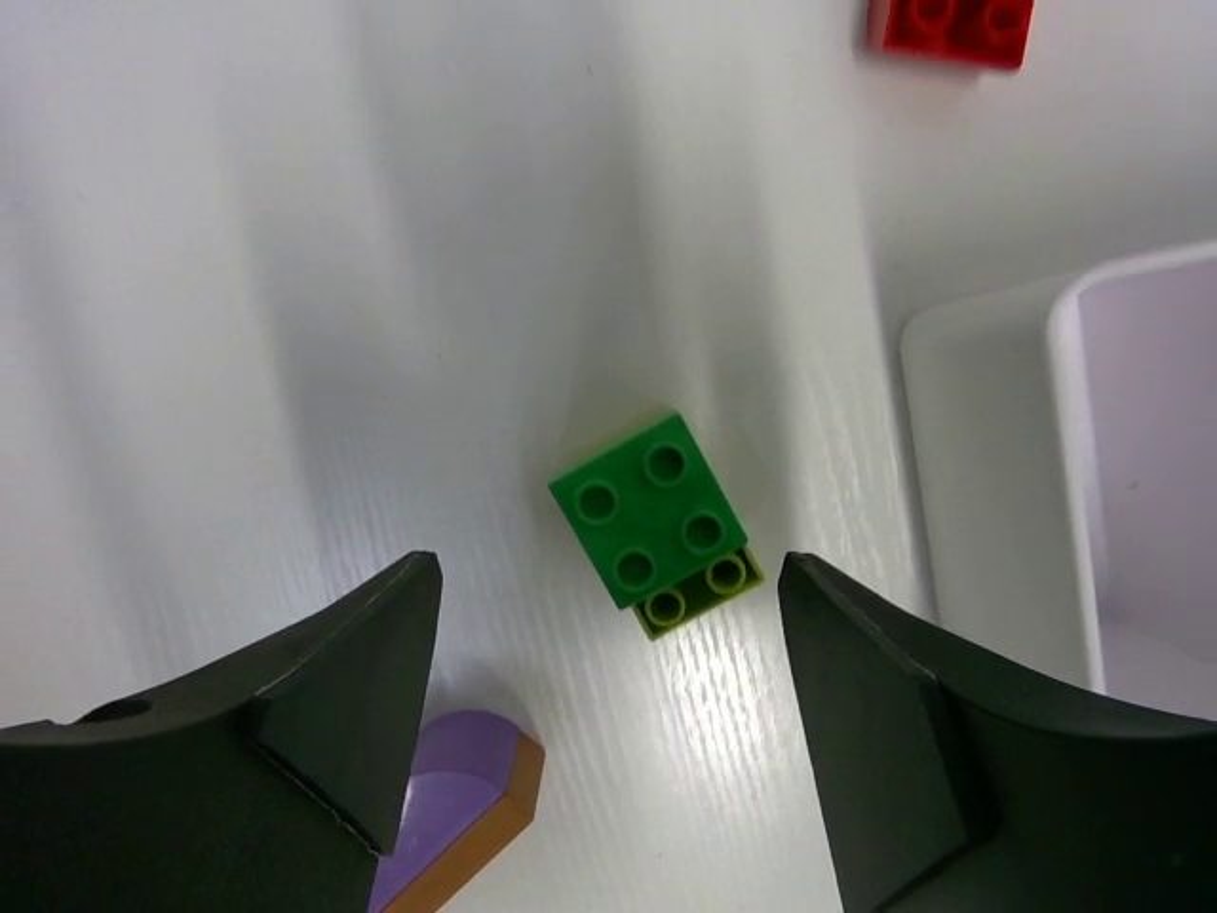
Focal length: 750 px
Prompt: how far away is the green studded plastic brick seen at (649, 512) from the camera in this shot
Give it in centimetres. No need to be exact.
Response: 16 cm

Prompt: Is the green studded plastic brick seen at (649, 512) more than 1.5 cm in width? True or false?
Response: true

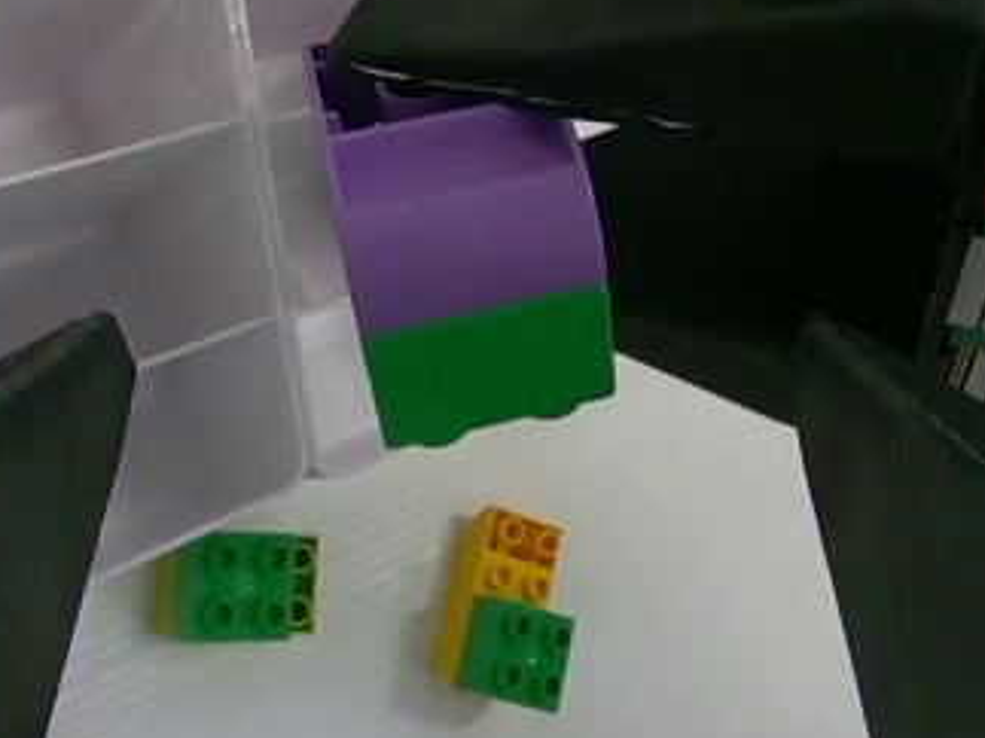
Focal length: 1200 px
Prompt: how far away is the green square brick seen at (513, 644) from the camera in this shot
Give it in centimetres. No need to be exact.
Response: 40 cm

